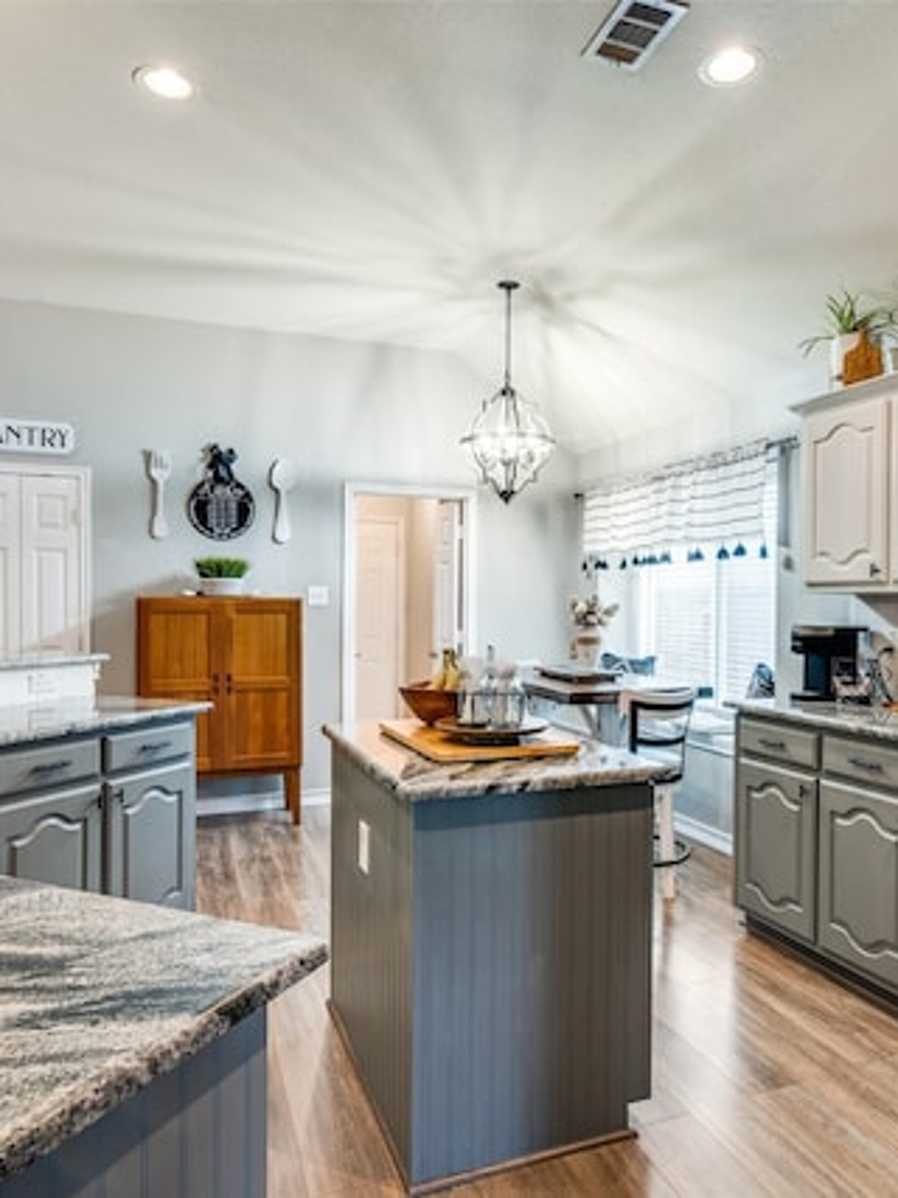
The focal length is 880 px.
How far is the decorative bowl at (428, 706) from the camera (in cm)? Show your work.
Edges: (399, 694), (458, 711)
Actual span ≈ 17.0 cm
Apparent span = sqrt((458 - 399)^2 + (711 - 694)^2) = 61 px
Distance = focal length * actual span / apparent span = 880 * 17.0 / 61 = 245.2 cm
